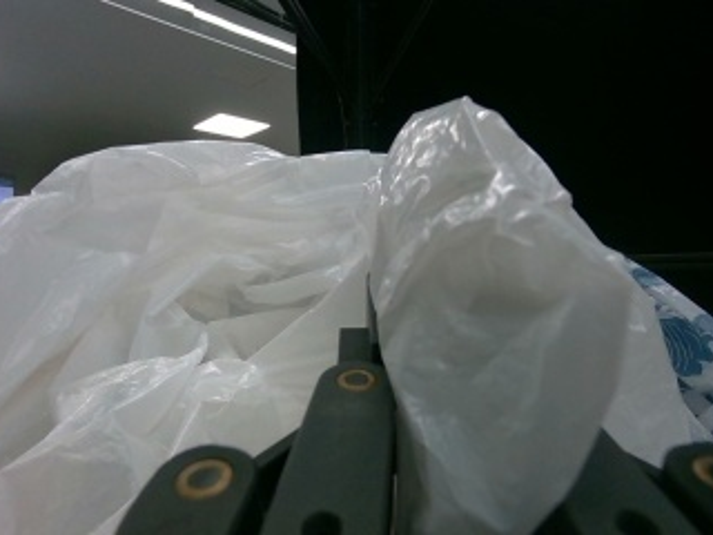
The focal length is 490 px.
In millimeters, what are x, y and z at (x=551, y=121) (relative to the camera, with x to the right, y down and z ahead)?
(507, -379, 1238)

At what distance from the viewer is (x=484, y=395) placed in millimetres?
63

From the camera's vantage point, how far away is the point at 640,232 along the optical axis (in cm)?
112.2

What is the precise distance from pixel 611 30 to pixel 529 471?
1.328m

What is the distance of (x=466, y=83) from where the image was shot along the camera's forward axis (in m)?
1.420

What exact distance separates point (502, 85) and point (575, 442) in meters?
1.428

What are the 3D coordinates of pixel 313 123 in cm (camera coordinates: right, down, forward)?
(-15.1, -50.3, 169.8)

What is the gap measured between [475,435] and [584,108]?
130.3 centimetres

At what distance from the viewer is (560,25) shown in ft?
3.906

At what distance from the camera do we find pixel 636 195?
1.115 meters

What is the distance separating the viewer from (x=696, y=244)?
1.045 metres

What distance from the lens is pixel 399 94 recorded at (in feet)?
5.348

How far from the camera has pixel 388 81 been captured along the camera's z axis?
1.661 metres

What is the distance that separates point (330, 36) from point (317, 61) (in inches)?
6.10

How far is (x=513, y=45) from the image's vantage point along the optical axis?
1.292m

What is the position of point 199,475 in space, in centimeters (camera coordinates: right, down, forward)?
(-2.0, 2.7, 6.2)
